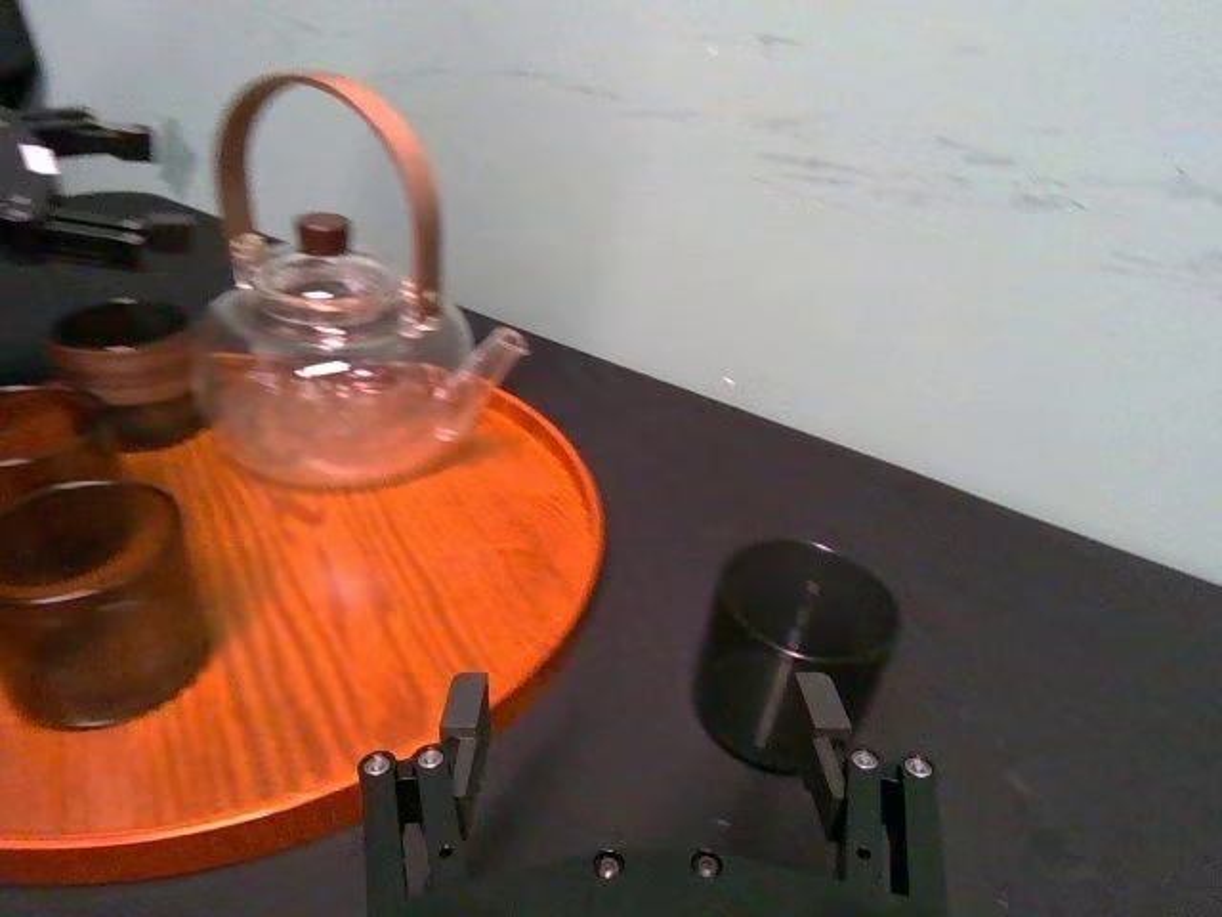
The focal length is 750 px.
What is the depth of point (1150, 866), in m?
0.256
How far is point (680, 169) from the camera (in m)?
0.484
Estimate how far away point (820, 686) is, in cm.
17.0
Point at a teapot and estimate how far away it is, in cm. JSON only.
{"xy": [340, 377], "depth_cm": 35.3}
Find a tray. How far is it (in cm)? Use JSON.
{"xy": [350, 600], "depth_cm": 32.2}
